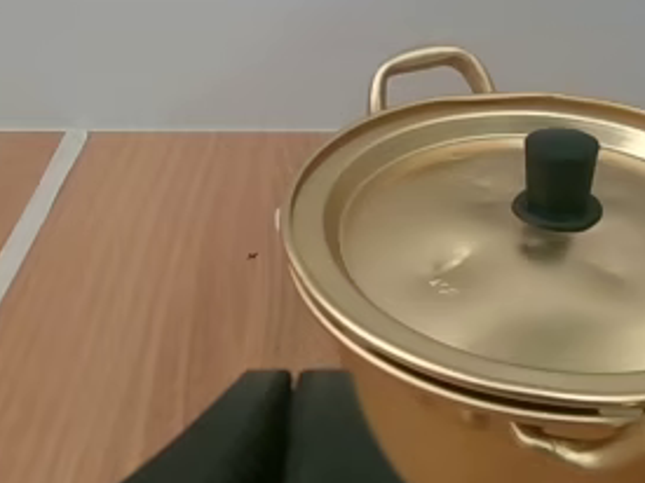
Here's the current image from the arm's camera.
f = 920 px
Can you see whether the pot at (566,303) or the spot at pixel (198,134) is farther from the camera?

spot at pixel (198,134)

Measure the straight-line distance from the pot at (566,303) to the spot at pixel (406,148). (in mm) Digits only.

101

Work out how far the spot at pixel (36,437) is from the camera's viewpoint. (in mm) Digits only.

317

